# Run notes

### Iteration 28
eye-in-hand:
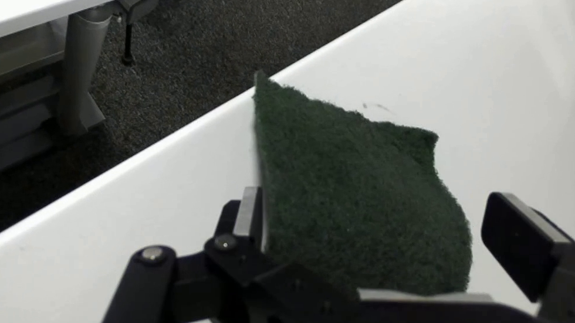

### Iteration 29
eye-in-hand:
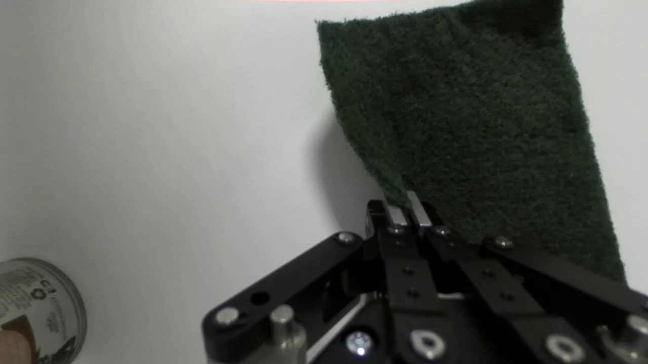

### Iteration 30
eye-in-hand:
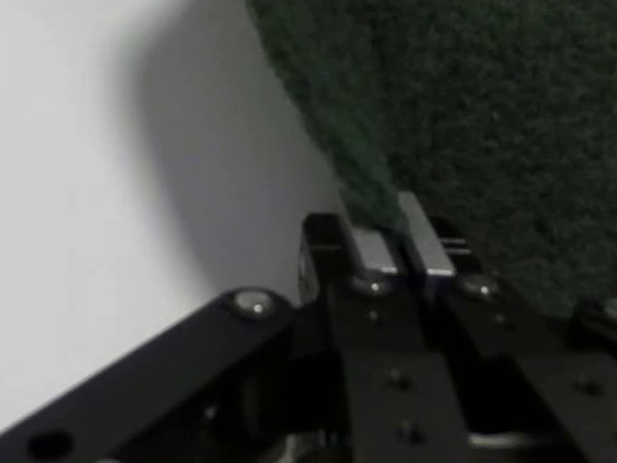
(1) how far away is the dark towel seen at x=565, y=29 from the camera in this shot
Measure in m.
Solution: about 0.172 m
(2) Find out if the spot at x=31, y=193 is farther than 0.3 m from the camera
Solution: no
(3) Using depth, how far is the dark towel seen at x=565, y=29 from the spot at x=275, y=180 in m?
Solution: about 0.068 m
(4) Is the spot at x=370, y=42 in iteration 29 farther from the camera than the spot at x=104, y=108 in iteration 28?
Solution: no
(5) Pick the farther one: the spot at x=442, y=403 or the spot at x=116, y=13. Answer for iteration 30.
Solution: the spot at x=116, y=13
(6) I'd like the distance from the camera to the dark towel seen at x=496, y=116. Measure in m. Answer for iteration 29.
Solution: about 0.164 m
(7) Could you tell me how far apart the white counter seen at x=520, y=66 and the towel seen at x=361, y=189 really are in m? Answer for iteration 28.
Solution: about 0.219 m
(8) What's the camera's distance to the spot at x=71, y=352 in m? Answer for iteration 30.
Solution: about 0.185 m
